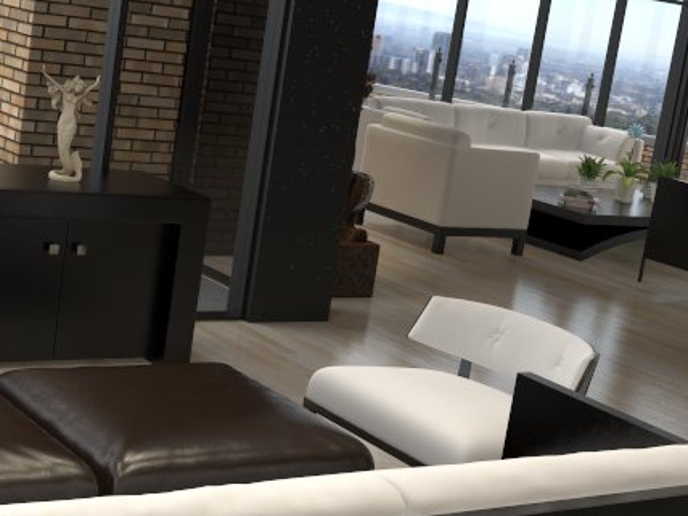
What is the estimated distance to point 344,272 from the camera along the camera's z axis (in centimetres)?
785

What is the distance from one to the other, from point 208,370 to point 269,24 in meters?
2.88

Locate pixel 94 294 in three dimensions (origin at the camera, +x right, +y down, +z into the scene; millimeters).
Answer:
(-1018, 151, 5740)

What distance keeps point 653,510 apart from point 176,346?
10.9ft

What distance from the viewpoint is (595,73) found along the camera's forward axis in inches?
541

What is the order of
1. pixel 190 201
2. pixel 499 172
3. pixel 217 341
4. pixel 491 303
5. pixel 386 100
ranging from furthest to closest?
pixel 386 100 > pixel 499 172 > pixel 491 303 > pixel 217 341 > pixel 190 201

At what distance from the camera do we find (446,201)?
968cm

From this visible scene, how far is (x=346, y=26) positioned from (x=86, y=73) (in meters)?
1.35

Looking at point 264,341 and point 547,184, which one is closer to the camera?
point 264,341

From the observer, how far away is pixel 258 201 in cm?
689

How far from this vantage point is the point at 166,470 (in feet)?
11.6

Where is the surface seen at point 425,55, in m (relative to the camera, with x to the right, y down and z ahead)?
(0.70, -1.77, 12.46)

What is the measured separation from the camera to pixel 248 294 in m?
6.97

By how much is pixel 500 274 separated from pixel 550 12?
4590mm

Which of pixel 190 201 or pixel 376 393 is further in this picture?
pixel 190 201

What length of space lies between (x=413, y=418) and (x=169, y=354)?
1862mm

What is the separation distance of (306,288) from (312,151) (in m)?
0.70

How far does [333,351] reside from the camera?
263 inches

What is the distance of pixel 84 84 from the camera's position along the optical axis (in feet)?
18.7

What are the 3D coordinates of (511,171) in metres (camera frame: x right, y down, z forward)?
(1.17, -0.60, 9.96)

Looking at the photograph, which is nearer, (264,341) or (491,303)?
(264,341)

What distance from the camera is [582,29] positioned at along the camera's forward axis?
1350cm

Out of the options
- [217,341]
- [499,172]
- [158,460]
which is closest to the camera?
[158,460]
